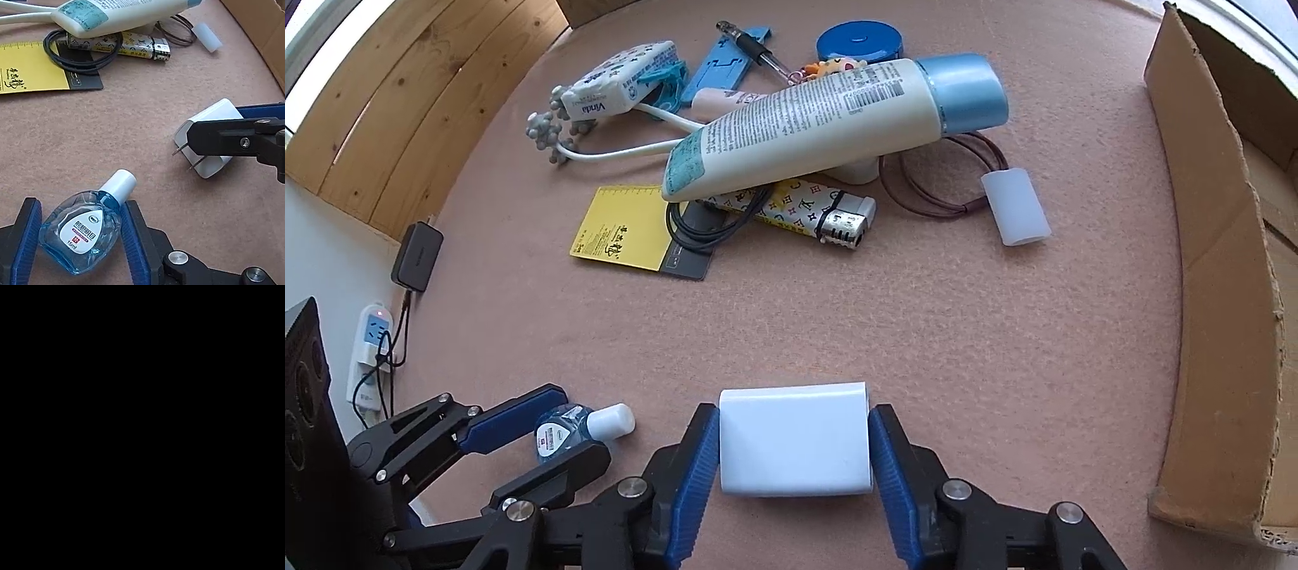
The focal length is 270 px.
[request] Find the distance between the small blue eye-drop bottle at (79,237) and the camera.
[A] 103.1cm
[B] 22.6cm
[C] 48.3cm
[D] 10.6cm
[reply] D
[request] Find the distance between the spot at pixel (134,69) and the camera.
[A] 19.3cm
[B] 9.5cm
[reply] A
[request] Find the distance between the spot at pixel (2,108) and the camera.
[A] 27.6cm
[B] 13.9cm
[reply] B
